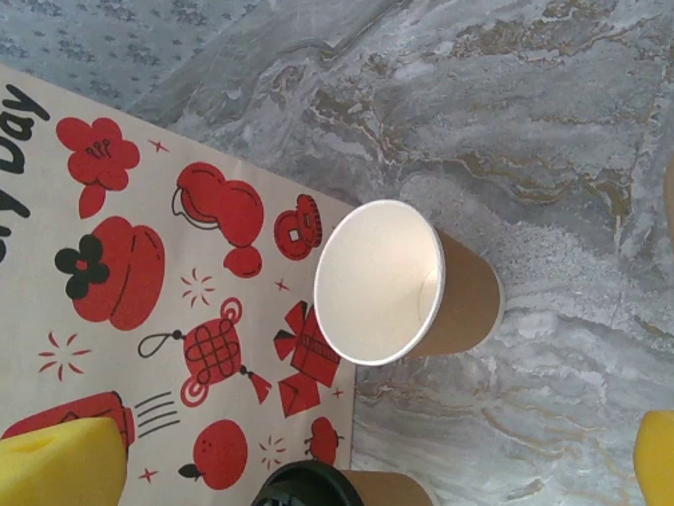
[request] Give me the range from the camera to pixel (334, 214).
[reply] About 15.5 in
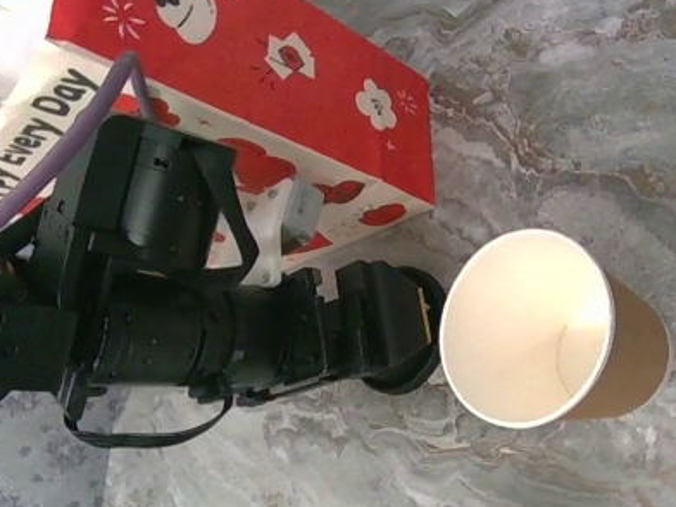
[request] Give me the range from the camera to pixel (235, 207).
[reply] About 12.4 in
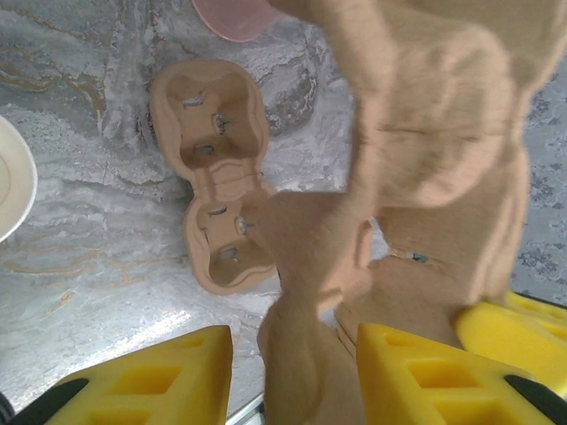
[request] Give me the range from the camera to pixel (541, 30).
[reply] About 3.5 in
